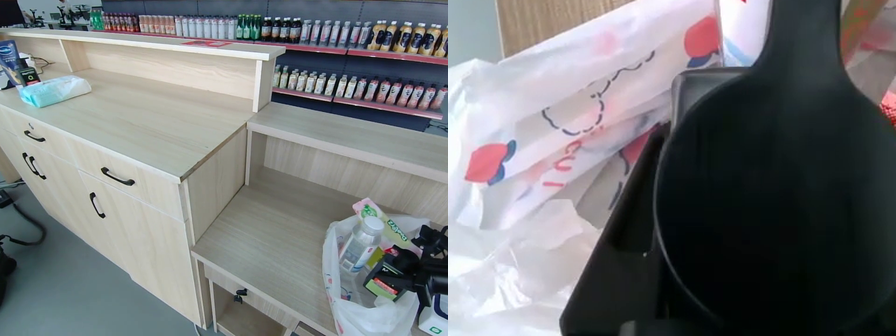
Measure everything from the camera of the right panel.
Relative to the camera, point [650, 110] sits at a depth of 0.225 m.
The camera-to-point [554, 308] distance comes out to 0.133 m.
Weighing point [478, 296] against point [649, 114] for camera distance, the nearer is point [478, 296].
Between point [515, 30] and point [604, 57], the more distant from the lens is point [515, 30].
